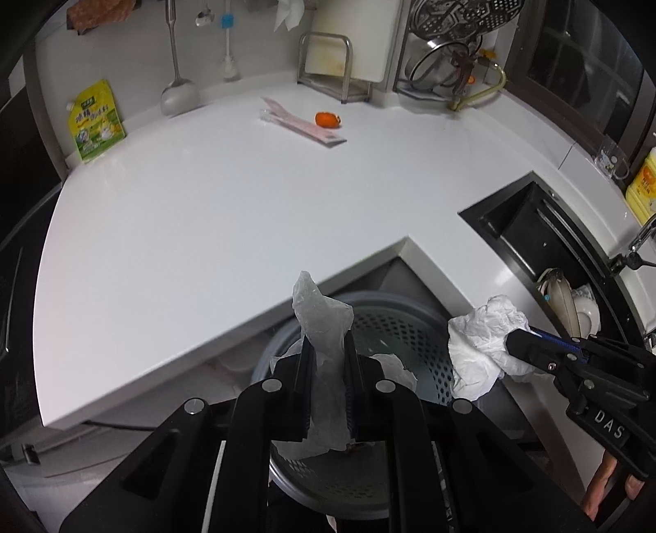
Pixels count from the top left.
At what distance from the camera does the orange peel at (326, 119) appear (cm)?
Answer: 36.3
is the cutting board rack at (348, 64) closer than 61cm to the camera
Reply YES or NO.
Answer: YES
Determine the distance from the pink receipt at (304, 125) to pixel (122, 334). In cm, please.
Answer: 38.4
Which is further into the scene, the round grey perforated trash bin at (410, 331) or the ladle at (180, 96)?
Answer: ladle
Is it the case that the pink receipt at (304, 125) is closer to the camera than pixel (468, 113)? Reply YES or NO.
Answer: YES
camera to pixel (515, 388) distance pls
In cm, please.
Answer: 19.2
